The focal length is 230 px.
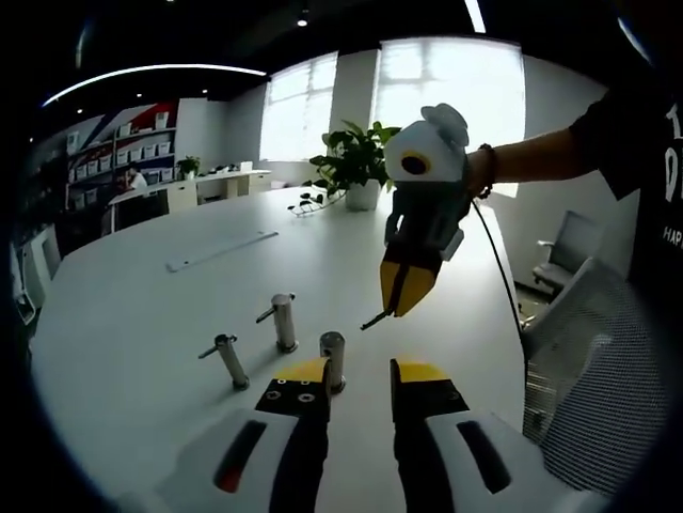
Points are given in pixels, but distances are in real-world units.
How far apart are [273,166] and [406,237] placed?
4.107 m

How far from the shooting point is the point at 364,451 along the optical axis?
132 mm

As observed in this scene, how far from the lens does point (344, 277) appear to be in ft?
1.283

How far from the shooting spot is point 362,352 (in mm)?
239

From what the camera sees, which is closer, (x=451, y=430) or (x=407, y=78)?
(x=451, y=430)

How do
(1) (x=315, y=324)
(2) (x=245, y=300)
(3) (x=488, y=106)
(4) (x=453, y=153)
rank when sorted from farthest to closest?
(3) (x=488, y=106)
(2) (x=245, y=300)
(1) (x=315, y=324)
(4) (x=453, y=153)

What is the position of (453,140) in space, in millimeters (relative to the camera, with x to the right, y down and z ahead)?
(87, -106, 168)

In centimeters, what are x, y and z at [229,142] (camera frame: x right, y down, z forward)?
(-295.5, -275.6, 419.3)

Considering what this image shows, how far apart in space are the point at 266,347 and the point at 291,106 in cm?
408.0

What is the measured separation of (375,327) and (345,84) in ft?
10.544

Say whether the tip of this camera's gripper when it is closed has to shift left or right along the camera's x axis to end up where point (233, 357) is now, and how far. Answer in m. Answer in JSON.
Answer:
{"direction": "left", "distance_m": 0.106}

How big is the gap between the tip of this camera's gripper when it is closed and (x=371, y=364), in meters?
0.121

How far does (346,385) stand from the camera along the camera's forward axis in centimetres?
19.6

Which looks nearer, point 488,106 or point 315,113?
point 488,106

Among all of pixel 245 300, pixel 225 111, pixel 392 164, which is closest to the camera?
pixel 392 164

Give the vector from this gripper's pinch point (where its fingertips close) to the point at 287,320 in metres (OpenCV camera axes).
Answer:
(-0.071, 0.001, 0.096)

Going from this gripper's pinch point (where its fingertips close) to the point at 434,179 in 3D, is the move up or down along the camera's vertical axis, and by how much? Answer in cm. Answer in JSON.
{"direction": "up", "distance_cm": 13.1}

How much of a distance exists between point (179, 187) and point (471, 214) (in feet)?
9.592

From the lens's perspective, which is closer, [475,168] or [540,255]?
[475,168]

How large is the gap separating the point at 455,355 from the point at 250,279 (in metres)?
0.329

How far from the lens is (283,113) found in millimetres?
3237

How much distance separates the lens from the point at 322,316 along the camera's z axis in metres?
0.289

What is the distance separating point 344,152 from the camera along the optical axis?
2.593 ft

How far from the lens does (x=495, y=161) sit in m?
0.225

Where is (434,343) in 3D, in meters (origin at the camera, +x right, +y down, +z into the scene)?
(0.099, 0.104, 0.256)

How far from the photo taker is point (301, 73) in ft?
9.181

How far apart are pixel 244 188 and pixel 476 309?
3424 mm
